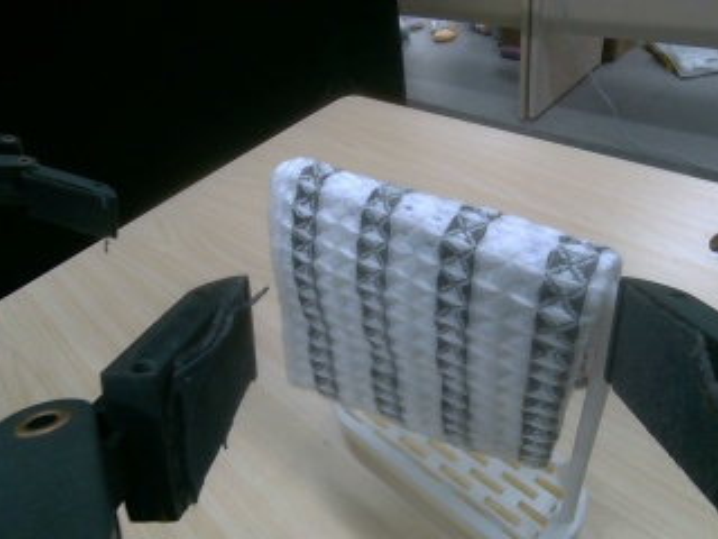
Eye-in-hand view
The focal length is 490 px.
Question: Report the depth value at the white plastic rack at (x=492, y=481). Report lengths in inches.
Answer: Depth: 10.8 in.

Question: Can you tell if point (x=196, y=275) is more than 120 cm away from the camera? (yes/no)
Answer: No.

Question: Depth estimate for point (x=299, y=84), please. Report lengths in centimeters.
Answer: Around 146.2 cm.

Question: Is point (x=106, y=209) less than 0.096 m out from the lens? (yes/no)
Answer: No.

